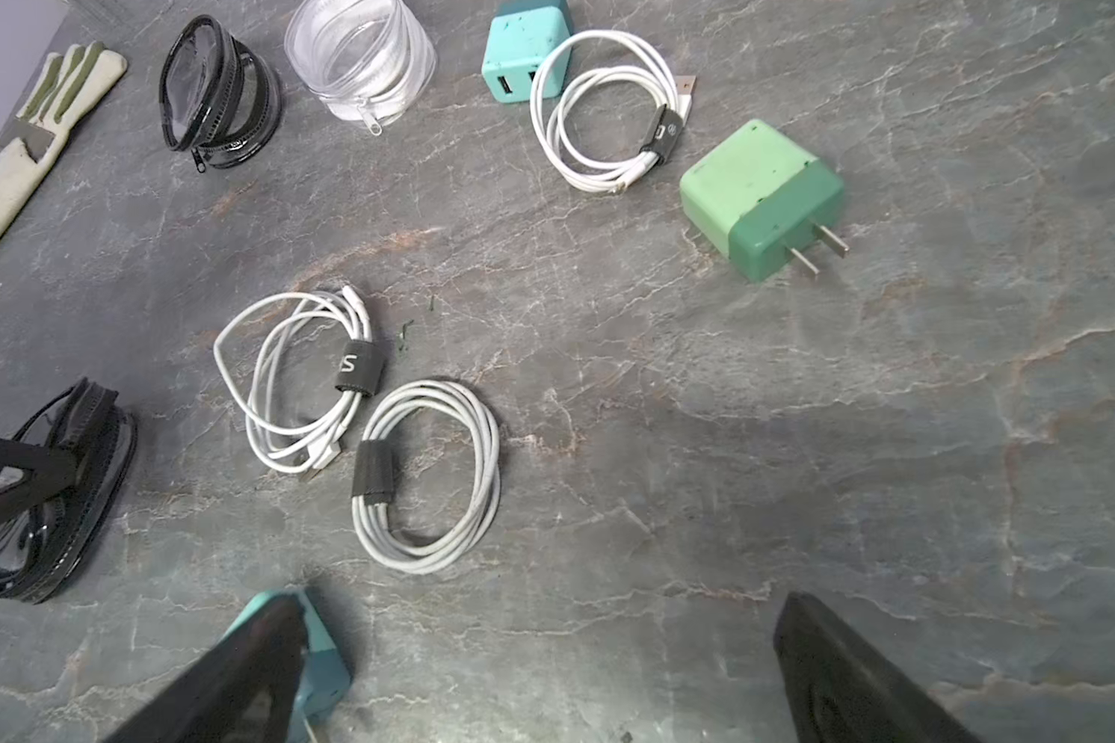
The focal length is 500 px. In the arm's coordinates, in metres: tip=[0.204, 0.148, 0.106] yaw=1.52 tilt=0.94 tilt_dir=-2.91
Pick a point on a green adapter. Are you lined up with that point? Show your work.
Green adapter: at (760, 202)
Where the gripper would land if it went straight down: (637, 610)
Error right in the image: about 0.061 m
Error up in the image: about 0.128 m
Image right, in the arm's axes = (cos(yaw), sin(yaw)) = (cos(1.52), sin(1.52)) = (0.051, 0.999)
Image up, in the arm's axes = (-sin(yaw), cos(yaw)) = (-0.999, 0.051)
Move = error right * image right + error up * image up = 0.061 * (0.051, 0.999) + 0.128 * (-0.999, 0.051) = (-0.125, 0.067) m
Goal = tip + move = (0.204, 0.148) + (-0.125, 0.067) = (0.079, 0.215) m
Length of the move = sqrt((-0.125)^2 + 0.067^2) = 0.142 m
Lined up (within 0.02 m)? 0.142 >= 0.02, so no
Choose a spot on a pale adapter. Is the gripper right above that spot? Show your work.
Pale adapter: at (527, 50)
Where the gripper would land if it went straight down: (637, 610)
Error right in the image: about -0.033 m
Error up in the image: about 0.243 m
Image right, in the arm's axes = (cos(yaw), sin(yaw)) = (cos(1.52), sin(1.52)) = (0.051, 0.999)
Image up, in the arm's axes = (-sin(yaw), cos(yaw)) = (-0.999, 0.051)
Move = error right * image right + error up * image up = -0.033 * (0.051, 0.999) + 0.243 * (-0.999, 0.051) = (-0.244, -0.021) m
Goal = tip + move = (0.204, 0.148) + (-0.244, -0.021) = (-0.040, 0.127) m
Length of the move = sqrt((-0.244)^2 + (-0.021)^2) = 0.245 m
Lined up (within 0.02 m)? 0.245 >= 0.02, so no
